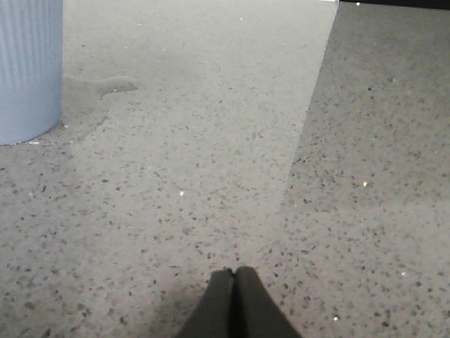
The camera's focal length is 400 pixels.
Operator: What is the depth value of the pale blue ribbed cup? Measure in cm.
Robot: about 17.1 cm
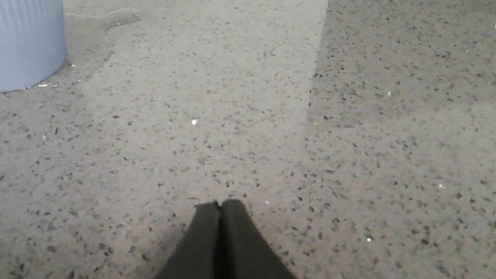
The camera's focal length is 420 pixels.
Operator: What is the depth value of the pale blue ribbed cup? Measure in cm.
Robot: about 19.4 cm
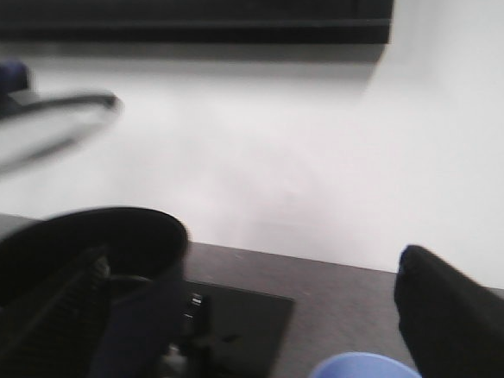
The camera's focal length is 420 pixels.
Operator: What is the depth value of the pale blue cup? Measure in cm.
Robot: about 31.7 cm
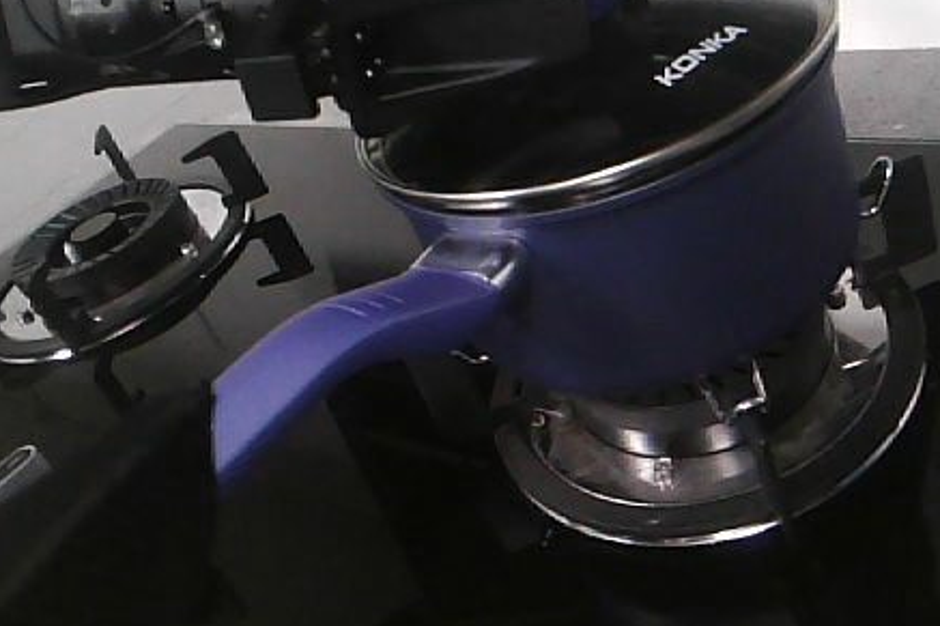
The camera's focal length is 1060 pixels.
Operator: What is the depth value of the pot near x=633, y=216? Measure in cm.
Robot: about 30.8 cm
